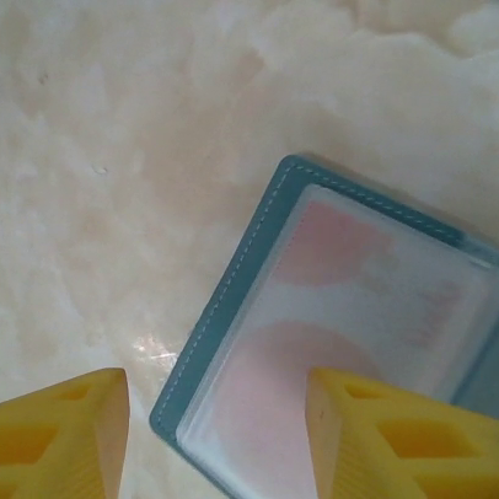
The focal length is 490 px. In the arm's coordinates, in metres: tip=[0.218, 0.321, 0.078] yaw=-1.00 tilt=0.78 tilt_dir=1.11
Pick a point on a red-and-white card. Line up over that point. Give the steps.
Red-and-white card: pixel (314, 315)
Where the gripper would land: (305, 361)
Offset right in the image ≈ 0.004 m
Offset up in the image ≈ 0.014 m
Image right, in the arm's axes = (cos(yaw), sin(yaw)) = (cos(-1.00), sin(-1.00)) = (0.540, -0.841)
Image up, in the arm's axes = (-sin(yaw), cos(yaw)) = (0.841, 0.540)
Move = offset right * image right + offset up * image up = 0.004 * (0.540, -0.841) + 0.014 * (0.841, 0.540) = (0.014, 0.004) m
New position = tip + move = (0.218, 0.321) + (0.014, 0.004) = (0.232, 0.325) m
Length of the move = sqrt(0.014^2 + 0.004^2) = 0.015 m
Lined up to begin with (within 0.02 m)? 0.015 < 0.02, so yes
